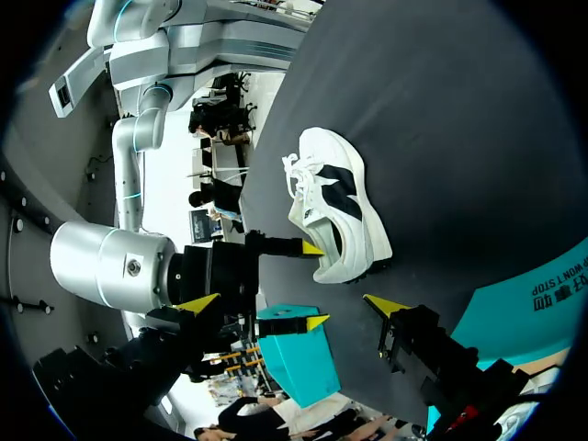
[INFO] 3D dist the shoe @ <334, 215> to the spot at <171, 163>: 399 cm
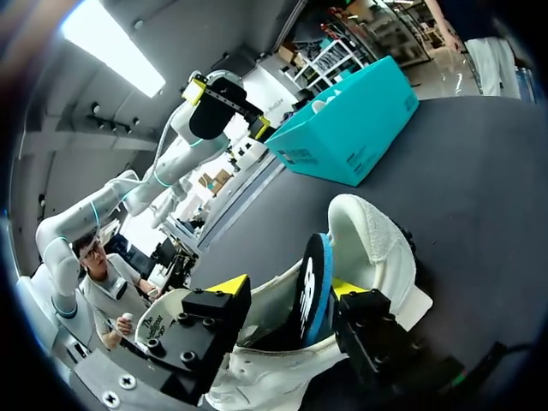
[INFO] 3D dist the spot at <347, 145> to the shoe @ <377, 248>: 23 cm
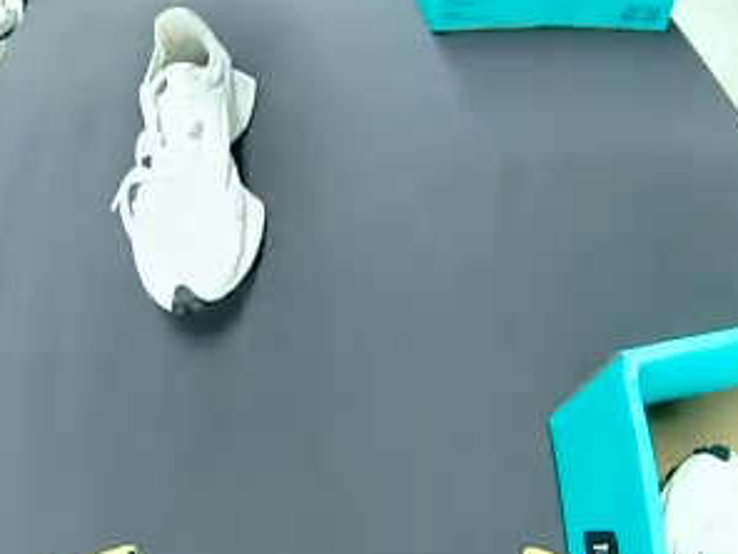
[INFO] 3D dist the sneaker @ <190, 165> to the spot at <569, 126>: 34 cm
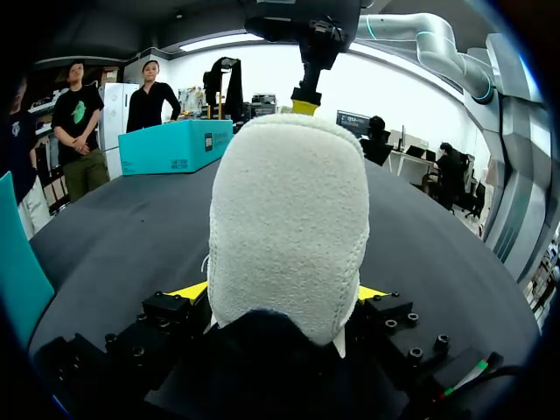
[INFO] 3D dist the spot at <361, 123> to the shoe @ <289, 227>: 336 cm
